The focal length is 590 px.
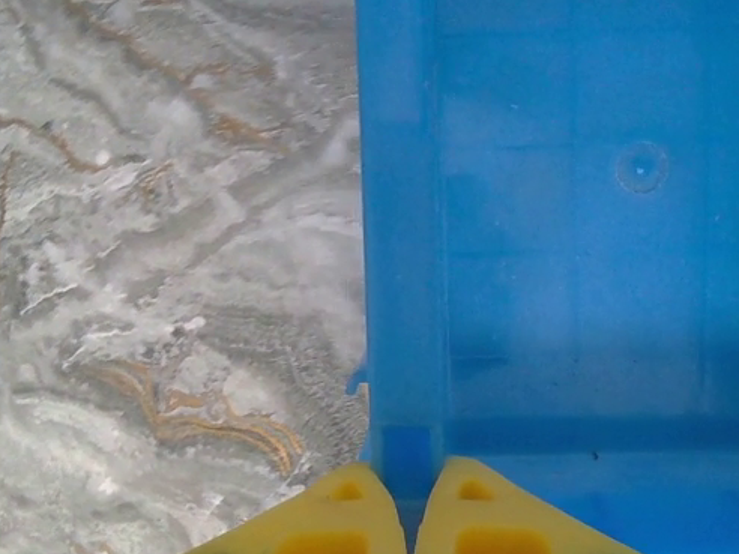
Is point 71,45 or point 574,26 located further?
point 71,45

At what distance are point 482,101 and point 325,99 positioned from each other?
51 mm

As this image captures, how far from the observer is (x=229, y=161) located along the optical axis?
197 mm

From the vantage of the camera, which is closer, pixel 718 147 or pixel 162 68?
pixel 718 147

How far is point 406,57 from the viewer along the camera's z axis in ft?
0.303

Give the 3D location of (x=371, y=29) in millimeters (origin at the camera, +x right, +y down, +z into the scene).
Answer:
(0, -39, 93)

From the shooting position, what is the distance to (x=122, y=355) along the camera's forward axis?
0.683 feet

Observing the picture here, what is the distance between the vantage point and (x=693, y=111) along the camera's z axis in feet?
0.570

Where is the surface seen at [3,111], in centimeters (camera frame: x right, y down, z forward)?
(-12.3, -5.6, 20.3)

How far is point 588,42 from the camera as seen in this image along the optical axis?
17.5cm

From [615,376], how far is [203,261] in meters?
0.140

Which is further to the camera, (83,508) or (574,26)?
(83,508)

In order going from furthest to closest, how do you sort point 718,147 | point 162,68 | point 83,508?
point 83,508 → point 162,68 → point 718,147

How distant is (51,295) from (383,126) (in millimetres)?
164

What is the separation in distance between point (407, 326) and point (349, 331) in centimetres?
10.6

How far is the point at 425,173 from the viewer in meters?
0.094

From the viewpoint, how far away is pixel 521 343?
0.607 ft

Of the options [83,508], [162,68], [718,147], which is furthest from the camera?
[83,508]

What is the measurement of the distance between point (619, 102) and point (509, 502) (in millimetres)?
143

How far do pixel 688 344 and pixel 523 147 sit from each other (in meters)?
0.081

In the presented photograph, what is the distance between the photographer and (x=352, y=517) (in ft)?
0.238

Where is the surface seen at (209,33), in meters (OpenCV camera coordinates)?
(-0.052, -0.079, 0.193)

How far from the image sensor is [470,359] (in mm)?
186
